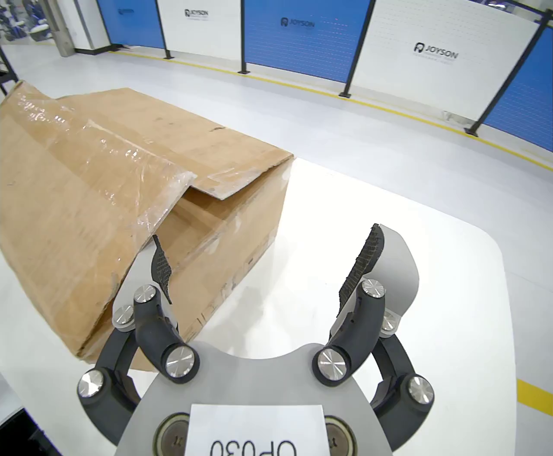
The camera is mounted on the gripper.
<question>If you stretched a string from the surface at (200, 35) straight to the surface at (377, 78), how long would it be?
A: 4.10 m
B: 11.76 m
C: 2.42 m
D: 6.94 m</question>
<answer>C</answer>
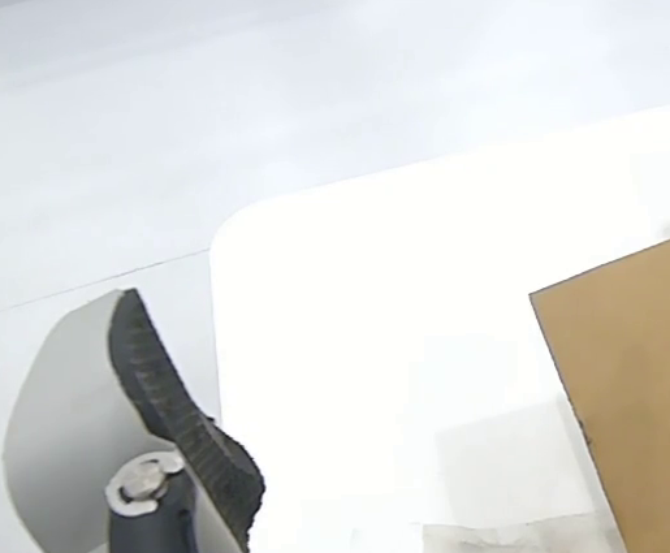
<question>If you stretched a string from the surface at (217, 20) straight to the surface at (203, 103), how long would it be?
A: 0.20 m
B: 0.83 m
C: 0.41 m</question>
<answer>C</answer>
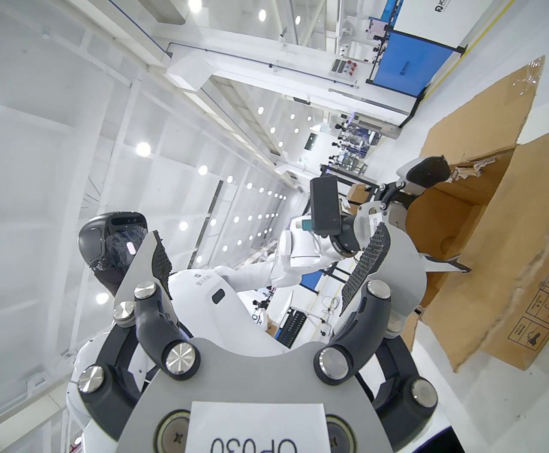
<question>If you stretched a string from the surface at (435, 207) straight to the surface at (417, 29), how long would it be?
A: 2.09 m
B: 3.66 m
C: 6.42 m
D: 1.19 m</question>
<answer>B</answer>
